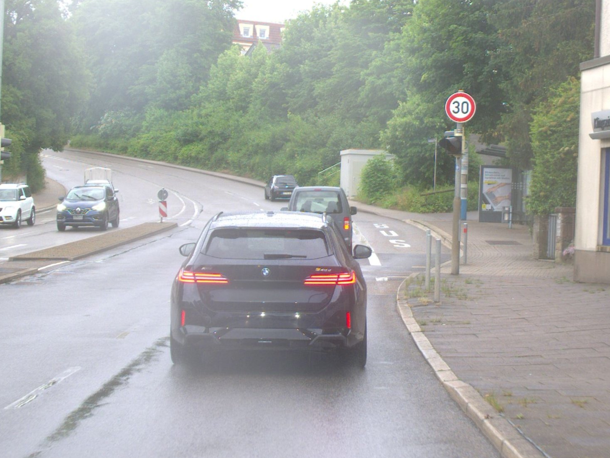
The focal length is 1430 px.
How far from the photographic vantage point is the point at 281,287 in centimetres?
1257

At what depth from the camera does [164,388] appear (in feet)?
39.8

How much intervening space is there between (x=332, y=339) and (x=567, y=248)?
73.9 feet

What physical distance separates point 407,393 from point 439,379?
431 mm

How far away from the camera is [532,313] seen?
1877 centimetres

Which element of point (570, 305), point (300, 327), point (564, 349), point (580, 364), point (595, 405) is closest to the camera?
point (595, 405)

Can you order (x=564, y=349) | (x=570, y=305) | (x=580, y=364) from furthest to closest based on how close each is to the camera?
1. (x=570, y=305)
2. (x=564, y=349)
3. (x=580, y=364)

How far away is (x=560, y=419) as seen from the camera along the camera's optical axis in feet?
31.7

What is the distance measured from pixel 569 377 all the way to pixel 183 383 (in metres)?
3.37

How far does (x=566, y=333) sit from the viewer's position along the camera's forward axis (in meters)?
16.3

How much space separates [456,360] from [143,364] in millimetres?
3244

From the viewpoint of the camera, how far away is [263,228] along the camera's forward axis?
1260 centimetres

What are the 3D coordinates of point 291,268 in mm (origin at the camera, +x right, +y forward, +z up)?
(-118, 12532, -342)

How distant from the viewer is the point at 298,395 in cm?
1250

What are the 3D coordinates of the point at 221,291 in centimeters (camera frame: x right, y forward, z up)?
(-74, 1259, -55)

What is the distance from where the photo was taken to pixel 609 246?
24835mm

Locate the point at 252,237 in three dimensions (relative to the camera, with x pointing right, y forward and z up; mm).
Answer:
(-466, 12565, -78)

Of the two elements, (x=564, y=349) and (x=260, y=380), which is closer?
(x=260, y=380)

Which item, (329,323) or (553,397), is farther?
(329,323)

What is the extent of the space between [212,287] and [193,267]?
0.83 ft

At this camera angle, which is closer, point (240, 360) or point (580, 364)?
point (240, 360)

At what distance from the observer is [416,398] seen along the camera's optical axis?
40.3ft

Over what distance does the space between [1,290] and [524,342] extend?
42.5 ft
